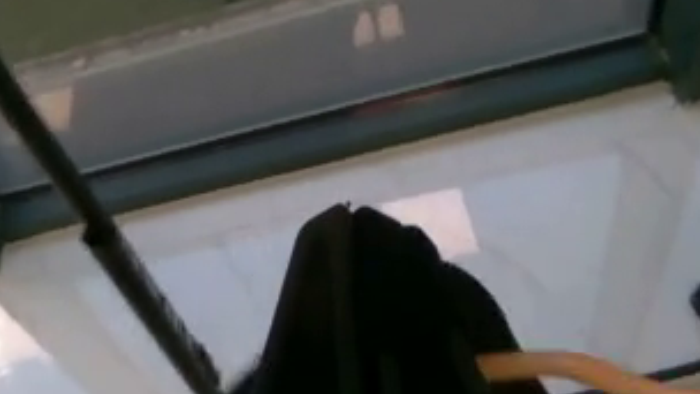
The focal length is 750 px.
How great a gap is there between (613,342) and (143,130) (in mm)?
970

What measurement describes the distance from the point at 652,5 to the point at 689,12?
0.100m

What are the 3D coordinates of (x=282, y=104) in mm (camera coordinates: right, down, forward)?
(-143, -184, 1547)

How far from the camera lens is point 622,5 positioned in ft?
5.061

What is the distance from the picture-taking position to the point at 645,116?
1.523 metres

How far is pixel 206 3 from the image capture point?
4.423 ft

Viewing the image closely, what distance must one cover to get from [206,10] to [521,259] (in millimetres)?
718

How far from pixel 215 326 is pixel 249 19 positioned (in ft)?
1.857

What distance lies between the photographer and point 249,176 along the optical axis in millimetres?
1549

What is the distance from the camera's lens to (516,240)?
1388 millimetres

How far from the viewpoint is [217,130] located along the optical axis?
156.3cm

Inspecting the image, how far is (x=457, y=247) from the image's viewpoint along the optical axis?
1383mm

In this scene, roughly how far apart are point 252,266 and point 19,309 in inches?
18.95

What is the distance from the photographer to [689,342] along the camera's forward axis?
122.5 centimetres

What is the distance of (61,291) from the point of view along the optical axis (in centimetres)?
145.4

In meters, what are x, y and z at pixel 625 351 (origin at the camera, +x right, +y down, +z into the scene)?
(0.436, 0.250, 1.225)

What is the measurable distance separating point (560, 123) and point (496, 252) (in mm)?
330

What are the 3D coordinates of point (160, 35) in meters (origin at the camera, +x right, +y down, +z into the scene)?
(-0.351, -0.293, 1.375)
